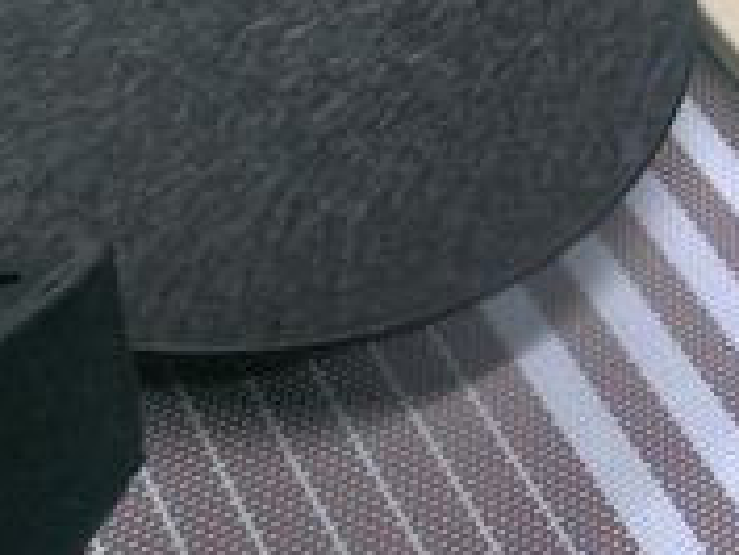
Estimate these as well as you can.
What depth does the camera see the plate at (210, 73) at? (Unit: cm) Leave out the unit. 21.5
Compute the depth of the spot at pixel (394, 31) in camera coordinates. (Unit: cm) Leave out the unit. 22.1
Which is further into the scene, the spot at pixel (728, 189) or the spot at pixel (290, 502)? spot at pixel (728, 189)
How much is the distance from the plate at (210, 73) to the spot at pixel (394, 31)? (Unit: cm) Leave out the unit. 4.3
